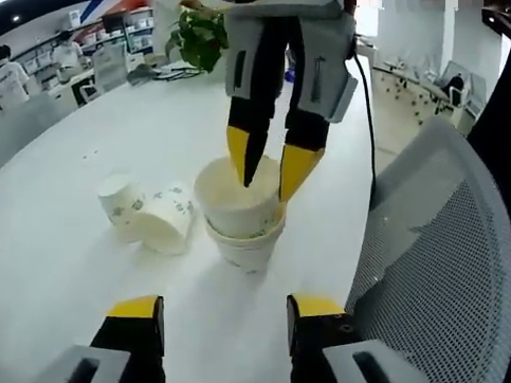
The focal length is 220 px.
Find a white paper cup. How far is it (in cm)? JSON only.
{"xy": [237, 212], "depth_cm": 16.5}
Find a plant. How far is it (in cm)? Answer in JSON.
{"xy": [200, 35], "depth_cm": 61.9}
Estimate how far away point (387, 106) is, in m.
2.354
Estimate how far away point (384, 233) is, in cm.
27.2
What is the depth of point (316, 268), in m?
0.241
